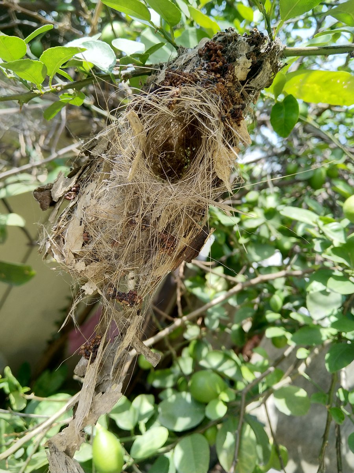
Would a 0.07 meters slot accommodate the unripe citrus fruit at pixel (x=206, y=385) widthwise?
yep
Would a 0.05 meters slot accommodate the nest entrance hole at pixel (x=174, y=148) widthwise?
yep
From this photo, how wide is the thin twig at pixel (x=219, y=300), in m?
approximately 0.006 meters
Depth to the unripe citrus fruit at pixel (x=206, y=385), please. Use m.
approximately 0.355 meters
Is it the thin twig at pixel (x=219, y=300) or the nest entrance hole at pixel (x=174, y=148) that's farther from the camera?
the thin twig
